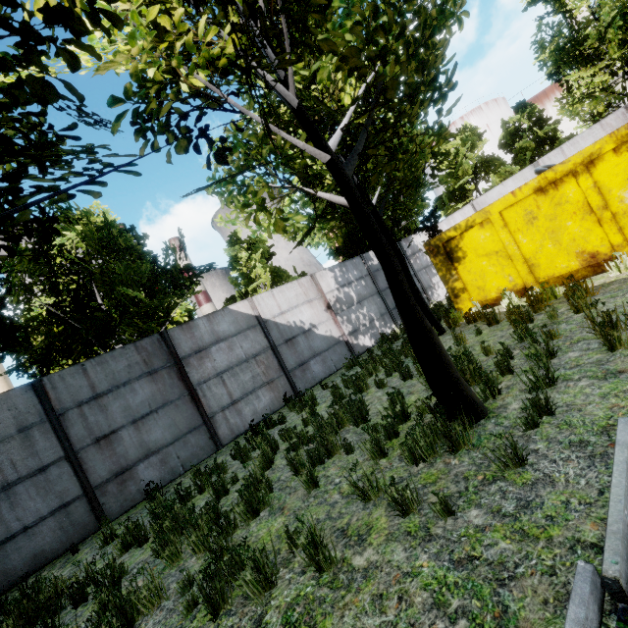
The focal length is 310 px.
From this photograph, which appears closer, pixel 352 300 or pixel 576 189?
pixel 576 189

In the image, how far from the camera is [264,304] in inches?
429

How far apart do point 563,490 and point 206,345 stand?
8.81m

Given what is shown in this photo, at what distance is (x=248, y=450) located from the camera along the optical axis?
7.16m

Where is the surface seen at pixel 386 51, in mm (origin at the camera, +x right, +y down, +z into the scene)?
(816, -2971, 3555)

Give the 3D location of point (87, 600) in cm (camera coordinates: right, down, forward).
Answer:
(-308, 390, 428)

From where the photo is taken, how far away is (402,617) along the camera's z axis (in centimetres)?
205

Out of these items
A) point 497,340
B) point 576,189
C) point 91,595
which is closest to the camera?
point 91,595

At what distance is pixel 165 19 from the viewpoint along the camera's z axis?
2.15m

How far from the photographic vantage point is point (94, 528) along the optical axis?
712 cm

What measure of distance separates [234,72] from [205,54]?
1.94ft

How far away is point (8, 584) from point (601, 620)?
9.66 metres

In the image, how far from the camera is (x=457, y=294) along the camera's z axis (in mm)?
9656

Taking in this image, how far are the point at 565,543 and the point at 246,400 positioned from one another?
28.1ft

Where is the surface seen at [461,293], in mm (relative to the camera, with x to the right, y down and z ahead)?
(4494, -612, 9555)

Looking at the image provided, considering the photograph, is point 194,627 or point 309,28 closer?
point 194,627

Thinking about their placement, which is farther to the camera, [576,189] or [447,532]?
[576,189]

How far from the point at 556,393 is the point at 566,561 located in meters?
2.17

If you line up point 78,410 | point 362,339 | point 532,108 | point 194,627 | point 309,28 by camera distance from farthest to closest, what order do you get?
point 532,108, point 362,339, point 78,410, point 309,28, point 194,627

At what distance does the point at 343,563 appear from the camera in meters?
2.72

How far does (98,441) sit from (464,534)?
825 cm

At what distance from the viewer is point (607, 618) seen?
5.12 ft

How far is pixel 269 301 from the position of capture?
1104 cm
